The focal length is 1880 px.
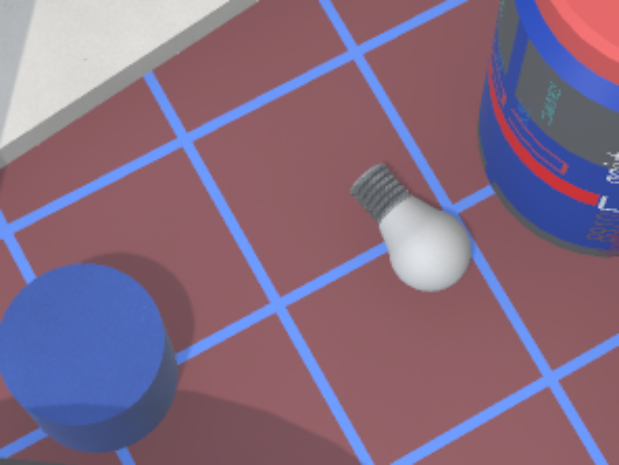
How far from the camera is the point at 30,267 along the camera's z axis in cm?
48.9

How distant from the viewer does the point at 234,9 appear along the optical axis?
0.503 metres

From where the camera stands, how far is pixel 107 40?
19.43 inches

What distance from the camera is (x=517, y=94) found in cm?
41.7
